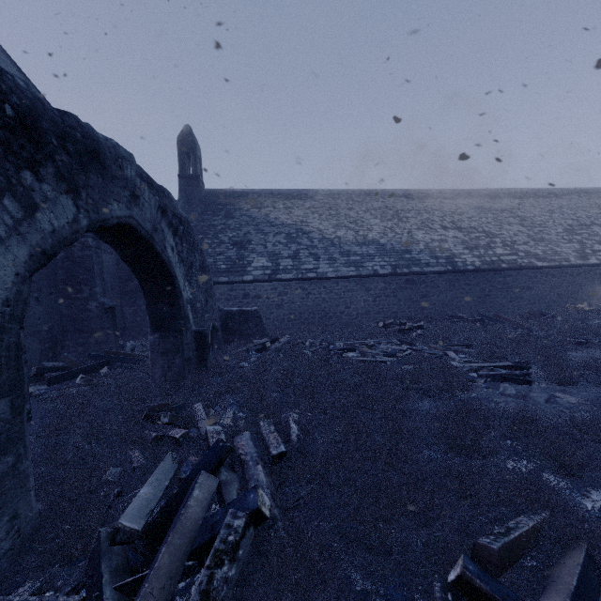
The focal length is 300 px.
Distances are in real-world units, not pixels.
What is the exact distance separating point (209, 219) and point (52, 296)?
9710mm

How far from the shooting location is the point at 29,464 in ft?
9.24

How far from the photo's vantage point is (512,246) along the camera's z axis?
1755cm

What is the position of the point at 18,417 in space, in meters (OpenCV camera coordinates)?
(-2.53, 1.05, 2.70)

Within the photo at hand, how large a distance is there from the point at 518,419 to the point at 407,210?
17671mm

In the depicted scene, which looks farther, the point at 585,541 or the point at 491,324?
the point at 491,324

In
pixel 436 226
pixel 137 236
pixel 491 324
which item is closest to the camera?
pixel 137 236

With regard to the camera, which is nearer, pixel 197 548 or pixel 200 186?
pixel 197 548

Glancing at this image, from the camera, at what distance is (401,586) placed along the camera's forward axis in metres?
2.24

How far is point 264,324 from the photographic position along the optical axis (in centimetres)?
1204

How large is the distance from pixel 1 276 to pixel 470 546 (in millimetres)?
4609

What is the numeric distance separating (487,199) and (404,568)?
25689 millimetres

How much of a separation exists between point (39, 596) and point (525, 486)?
4336mm

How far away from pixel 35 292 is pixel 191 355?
5.12 metres

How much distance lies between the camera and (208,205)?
729 inches

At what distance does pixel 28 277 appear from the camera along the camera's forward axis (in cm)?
289

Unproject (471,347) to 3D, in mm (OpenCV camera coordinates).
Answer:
(5672, 1569, 9945)

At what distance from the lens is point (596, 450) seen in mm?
3613

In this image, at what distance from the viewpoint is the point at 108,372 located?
8281mm

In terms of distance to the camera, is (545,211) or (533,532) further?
(545,211)

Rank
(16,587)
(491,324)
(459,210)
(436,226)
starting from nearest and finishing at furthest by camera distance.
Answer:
(16,587)
(491,324)
(436,226)
(459,210)

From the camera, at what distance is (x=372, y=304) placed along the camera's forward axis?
602 inches

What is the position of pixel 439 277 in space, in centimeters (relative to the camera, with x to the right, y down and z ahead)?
(731, -121, 1575)
